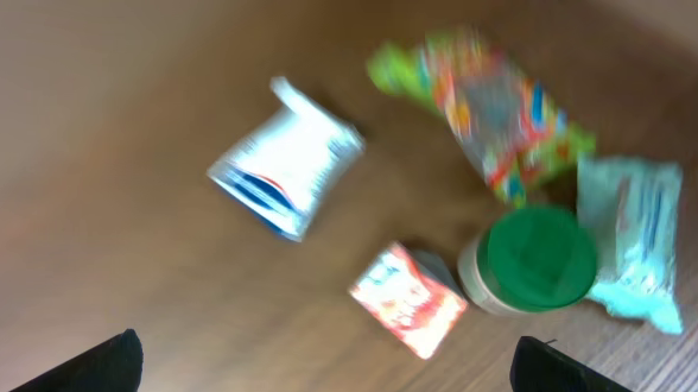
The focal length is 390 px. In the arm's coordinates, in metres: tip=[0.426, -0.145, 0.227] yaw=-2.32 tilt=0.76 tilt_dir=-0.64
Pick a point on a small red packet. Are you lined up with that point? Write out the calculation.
Small red packet: pixel (407, 297)
Where the gripper would land if it went straight down: (357, 345)
Error right in the image ≈ 0.040 m
Error up in the image ≈ 0.035 m
Image right, in the arm's axes = (cos(yaw), sin(yaw)) = (cos(-2.32), sin(-2.32)) = (-0.681, -0.732)
Image up, in the arm's axes = (-sin(yaw), cos(yaw)) = (0.732, -0.681)
Move = error right × image right + error up × image up = 0.040 × (-0.681, -0.732) + 0.035 × (0.732, -0.681) = (-0.002, -0.053) m
Goal = tip + move = (0.426, -0.145) + (-0.002, -0.053) = (0.424, -0.198) m
Length of the move = √((-0.002)² + (-0.053)²) = 0.053 m
Lined up (within 0.02 m)? 0.053 ≥ 0.02, so no
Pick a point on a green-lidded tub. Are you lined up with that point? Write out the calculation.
Green-lidded tub: pixel (526, 263)
Where the gripper would land if it went straight down: (357, 345)
Error right in the image ≈ 0.109 m
Error up in the image ≈ 0.049 m
Image right, in the arm's axes = (cos(yaw), sin(yaw)) = (cos(-2.32), sin(-2.32)) = (-0.681, -0.732)
Image up, in the arm's axes = (-sin(yaw), cos(yaw)) = (0.732, -0.681)
Move = error right × image right + error up × image up = 0.109 × (-0.681, -0.732) + 0.049 × (0.732, -0.681) = (-0.038, -0.113) m
Goal = tip + move = (0.426, -0.145) + (-0.038, -0.113) = (0.388, -0.258) m
Length of the move = √((-0.038)² + (-0.113)²) = 0.119 m
Lined up (within 0.02 m)? 0.119 ≥ 0.02, so no
